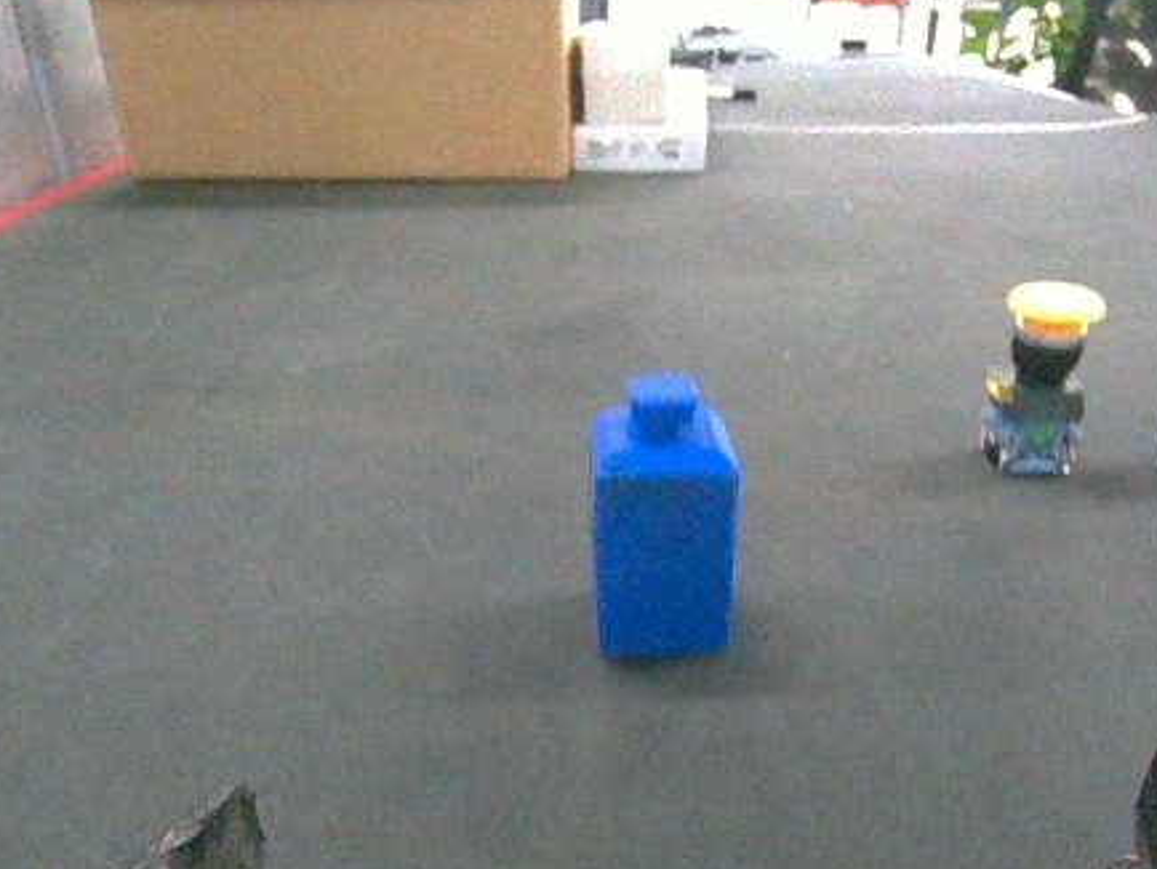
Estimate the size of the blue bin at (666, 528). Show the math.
Physical size ~ 9.6 cm
Edges: (666, 374), (666, 654)
Size in the image = 654 - 374 = 280 px
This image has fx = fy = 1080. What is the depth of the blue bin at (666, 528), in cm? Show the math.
Depth = focal length * physical size / size in the image = 1080 * 9.6 / 280 = 37.0 cm
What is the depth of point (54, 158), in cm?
113.3
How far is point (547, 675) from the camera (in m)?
0.371
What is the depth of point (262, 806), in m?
0.320
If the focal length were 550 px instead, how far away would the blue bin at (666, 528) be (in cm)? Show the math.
Depth = focal length * physical size / size in the image = 550 * 9.6 / 280 = 18.9 cm
